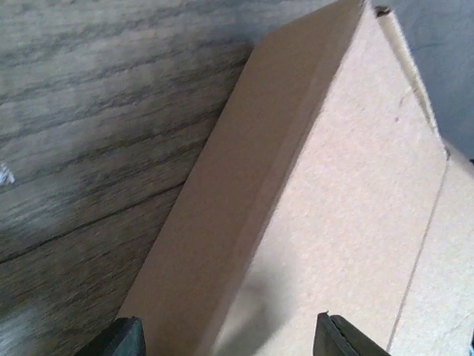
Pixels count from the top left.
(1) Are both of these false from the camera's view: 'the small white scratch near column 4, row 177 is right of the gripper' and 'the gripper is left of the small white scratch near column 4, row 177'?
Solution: yes
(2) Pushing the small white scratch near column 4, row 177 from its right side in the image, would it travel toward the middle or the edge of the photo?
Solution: the edge
